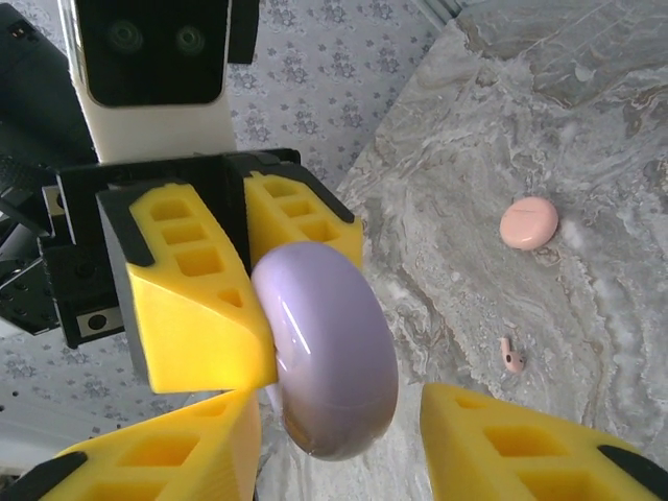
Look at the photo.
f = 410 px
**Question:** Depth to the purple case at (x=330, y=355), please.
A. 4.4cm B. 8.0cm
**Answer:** B

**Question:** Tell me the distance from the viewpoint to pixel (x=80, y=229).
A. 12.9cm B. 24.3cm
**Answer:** A

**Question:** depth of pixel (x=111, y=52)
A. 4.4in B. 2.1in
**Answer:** A

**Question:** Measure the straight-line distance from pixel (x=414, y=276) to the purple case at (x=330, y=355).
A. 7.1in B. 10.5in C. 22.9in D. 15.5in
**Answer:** D

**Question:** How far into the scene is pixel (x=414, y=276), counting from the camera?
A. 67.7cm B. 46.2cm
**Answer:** B

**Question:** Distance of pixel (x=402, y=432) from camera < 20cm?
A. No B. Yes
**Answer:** A

